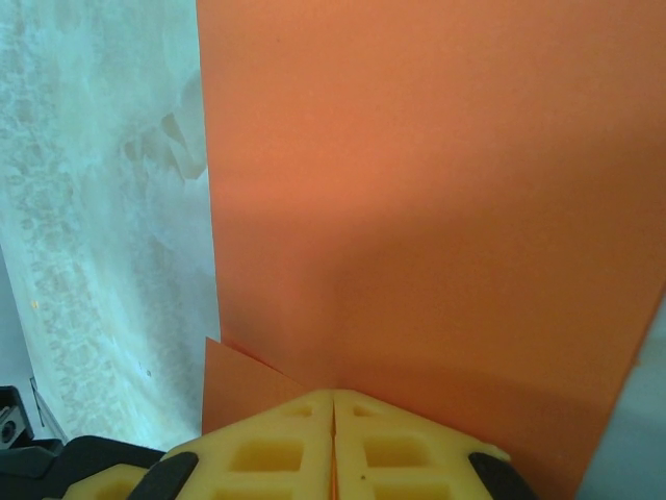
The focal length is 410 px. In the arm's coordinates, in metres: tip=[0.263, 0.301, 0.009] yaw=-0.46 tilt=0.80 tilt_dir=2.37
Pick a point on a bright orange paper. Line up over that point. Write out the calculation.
Bright orange paper: pixel (438, 172)
Where the gripper would land: (341, 405)
Offset right in the picture ≈ 0.023 m
Offset up in the picture ≈ 0.053 m
Picture right, in the arm's axes = (cos(yaw), sin(yaw)) = (cos(-0.46), sin(-0.46)) = (0.896, -0.444)
Picture up, in the arm's axes = (-sin(yaw), cos(yaw)) = (0.444, 0.896)
Move = offset right × picture right + offset up × picture up = 0.023 × (0.896, -0.444) + 0.053 × (0.444, 0.896) = (0.044, 0.037) m
Target = tip + move = (0.263, 0.301) + (0.044, 0.037) = (0.307, 0.338) m
Distance to move = √(0.044² + 0.037²) = 0.057 m
Lined up already (within 0.02 m)? 0.057 ≥ 0.02, so no
